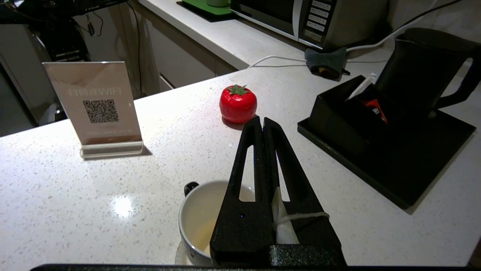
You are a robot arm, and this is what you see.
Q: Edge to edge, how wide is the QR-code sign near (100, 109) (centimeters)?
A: It's about 4.5 cm across.
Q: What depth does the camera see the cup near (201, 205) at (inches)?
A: 11.2 in.
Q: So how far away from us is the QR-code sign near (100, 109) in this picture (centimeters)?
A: 38.3 cm.
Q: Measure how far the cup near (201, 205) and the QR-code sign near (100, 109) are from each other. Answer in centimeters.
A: Roughly 23.4 cm in a straight line.
